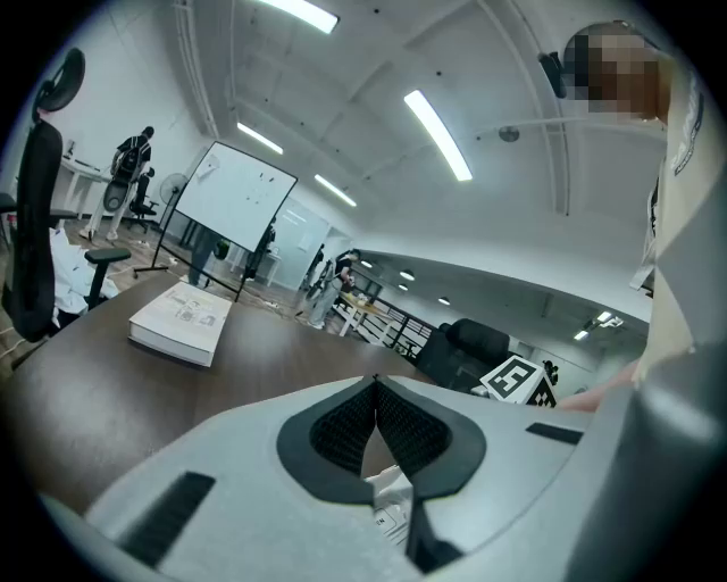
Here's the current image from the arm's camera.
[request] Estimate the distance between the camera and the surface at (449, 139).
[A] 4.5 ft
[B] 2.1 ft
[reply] A
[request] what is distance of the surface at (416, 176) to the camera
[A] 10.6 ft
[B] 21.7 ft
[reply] A
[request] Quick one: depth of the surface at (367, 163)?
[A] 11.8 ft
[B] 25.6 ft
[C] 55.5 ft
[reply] A
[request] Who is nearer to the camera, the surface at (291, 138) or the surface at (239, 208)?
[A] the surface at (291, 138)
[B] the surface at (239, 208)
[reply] B
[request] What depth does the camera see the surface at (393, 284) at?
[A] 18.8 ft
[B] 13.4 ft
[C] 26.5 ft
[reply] A
